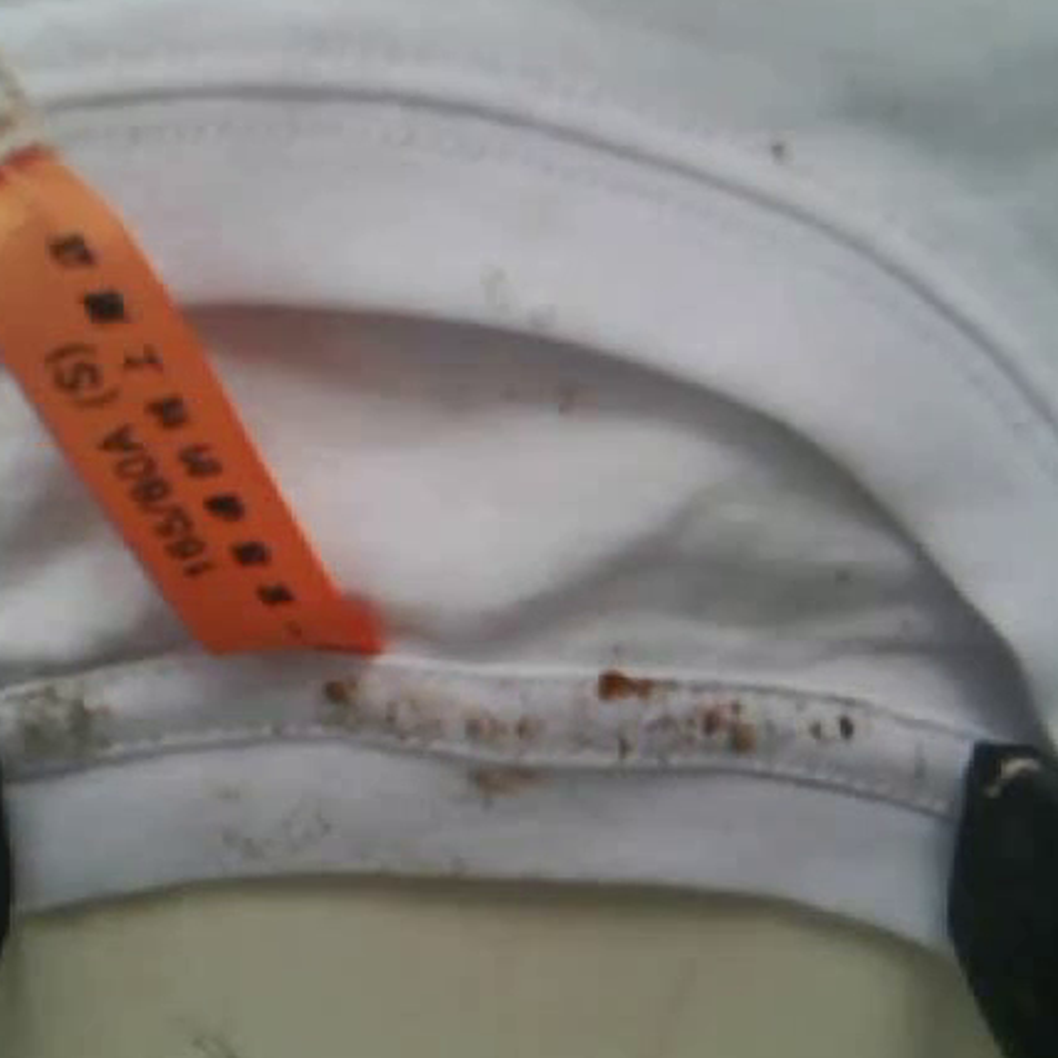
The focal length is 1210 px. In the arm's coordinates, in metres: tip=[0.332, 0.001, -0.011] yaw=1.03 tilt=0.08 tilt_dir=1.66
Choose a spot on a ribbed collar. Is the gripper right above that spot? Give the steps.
Ribbed collar: at (505, 770)
Where the gripper would land: (488, 810)
Gap right in the image ≈ 0.001 m
Gap up in the image ≈ 0.005 m
Image right, in the arm's axes = (cos(yaw), sin(yaw)) = (cos(1.03), sin(1.03)) = (0.515, 0.857)
Image up, in the arm's axes = (-sin(yaw), cos(yaw)) = (-0.857, 0.515)
Move = gap right × image right + gap up × image up = 0.001 × (0.515, 0.857) + 0.005 × (-0.857, 0.515) = (-0.004, 0.003) m
Goal = tip + move = (0.332, 0.001) + (-0.004, 0.003) = (0.328, 0.004) m
Distance to move = √((-0.004)² + 0.003²) = 0.005 m
Lined up (within 0.02 m)? 0.005 < 0.02, so yes
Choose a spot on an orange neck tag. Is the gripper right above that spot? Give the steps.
Orange neck tag: at (147, 401)
Where the gripper would land: (488, 810)
Gap right in the image ≈ -0.030 m
Gap up in the image ≈ 0.045 m
Image right, in the arm's axes = (cos(yaw), sin(yaw)) = (cos(1.03), sin(1.03)) = (0.515, 0.857)
Image up, in the arm's axes = (-sin(yaw), cos(yaw)) = (-0.857, 0.515)
Move = gap right × image right + gap up × image up = -0.030 × (0.515, 0.857) + 0.045 × (-0.857, 0.515) = (-0.054, -0.003) m
Goal = tip + move = (0.332, 0.001) + (-0.054, -0.003) = (0.278, -0.002) m
Distance to move = √((-0.054)² + (-0.003)²) = 0.054 m
Lined up (within 0.02 m)? 0.054 ≥ 0.02, so no
